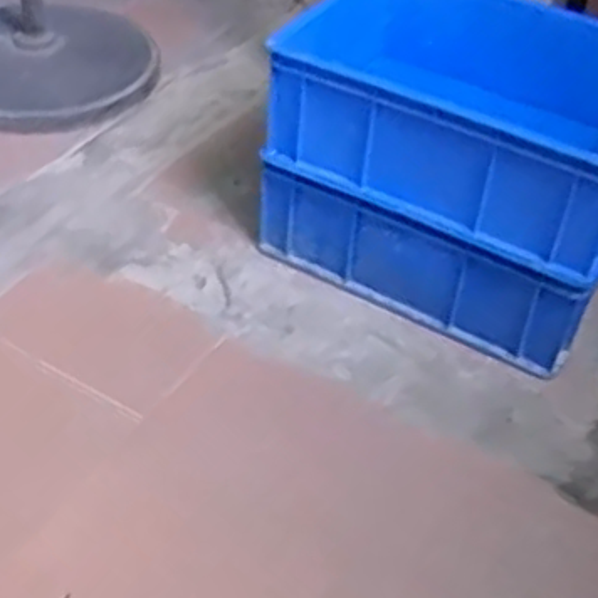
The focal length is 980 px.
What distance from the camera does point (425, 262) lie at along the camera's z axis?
1.31 metres

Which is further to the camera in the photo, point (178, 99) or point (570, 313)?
point (178, 99)

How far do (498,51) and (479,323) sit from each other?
412 mm

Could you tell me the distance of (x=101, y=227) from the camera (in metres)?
1.50

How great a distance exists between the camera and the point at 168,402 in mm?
1216

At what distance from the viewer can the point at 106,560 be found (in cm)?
107.1

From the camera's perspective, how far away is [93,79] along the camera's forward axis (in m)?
1.81

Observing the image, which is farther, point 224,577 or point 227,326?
point 227,326

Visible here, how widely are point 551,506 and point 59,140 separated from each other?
1002mm

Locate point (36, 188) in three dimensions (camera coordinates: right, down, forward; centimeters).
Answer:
(-42.8, -17.9, 157.6)

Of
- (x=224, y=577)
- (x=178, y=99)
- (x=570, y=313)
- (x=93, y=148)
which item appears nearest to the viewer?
(x=224, y=577)

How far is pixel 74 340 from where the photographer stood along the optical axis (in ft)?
4.27

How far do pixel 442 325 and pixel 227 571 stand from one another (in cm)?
46.1

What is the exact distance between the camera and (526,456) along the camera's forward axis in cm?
121.4

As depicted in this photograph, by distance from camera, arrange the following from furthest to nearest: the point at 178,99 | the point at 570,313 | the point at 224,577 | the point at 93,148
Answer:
the point at 178,99, the point at 93,148, the point at 570,313, the point at 224,577

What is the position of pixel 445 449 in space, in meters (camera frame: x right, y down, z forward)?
(0.181, 0.185, 1.216)

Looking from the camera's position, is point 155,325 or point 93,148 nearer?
point 155,325

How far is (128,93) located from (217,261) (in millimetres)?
492

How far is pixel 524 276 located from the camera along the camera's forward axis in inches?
48.22

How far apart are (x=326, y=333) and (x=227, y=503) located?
0.30m

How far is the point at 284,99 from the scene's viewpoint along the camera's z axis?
1.28 meters

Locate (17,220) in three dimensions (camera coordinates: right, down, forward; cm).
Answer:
(-43.9, -12.2, 150.9)

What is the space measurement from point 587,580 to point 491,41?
0.76 m
